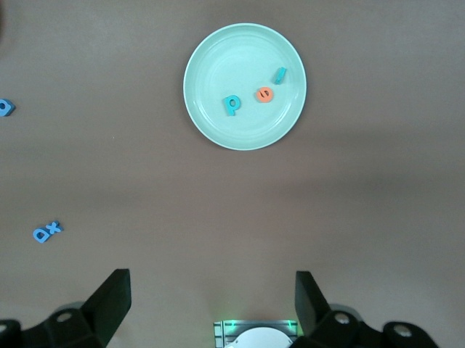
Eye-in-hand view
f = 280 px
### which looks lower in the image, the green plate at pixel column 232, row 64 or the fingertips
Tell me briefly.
The fingertips are lower in the image.

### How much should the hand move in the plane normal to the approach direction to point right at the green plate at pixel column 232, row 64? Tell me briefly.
Approximately 0.4 inches to the right and 8.1 inches up.

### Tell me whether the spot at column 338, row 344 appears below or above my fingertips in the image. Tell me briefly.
In the image, the spot at column 338, row 344 is below the fingertips.

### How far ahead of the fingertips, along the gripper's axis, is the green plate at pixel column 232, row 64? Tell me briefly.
12.7 inches forward.

